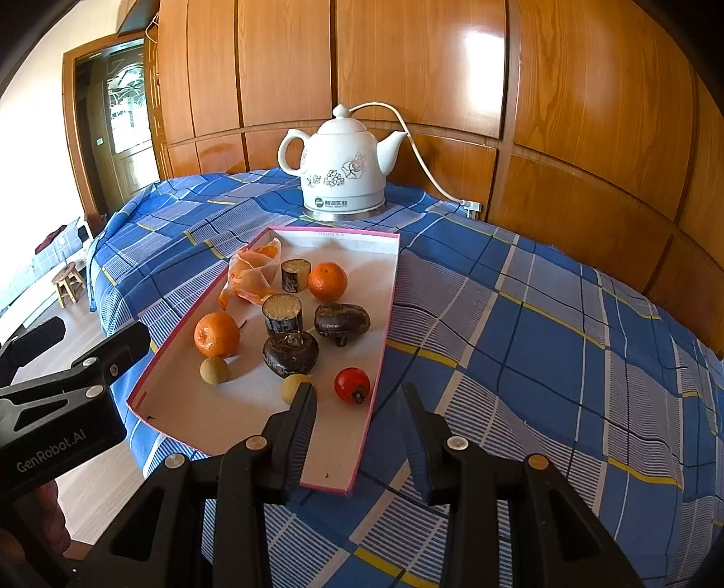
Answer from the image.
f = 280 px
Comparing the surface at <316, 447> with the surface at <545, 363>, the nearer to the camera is the surface at <316, 447>.
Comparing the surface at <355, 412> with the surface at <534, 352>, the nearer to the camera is the surface at <355, 412>.
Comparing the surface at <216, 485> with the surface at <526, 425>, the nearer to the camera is the surface at <216, 485>.
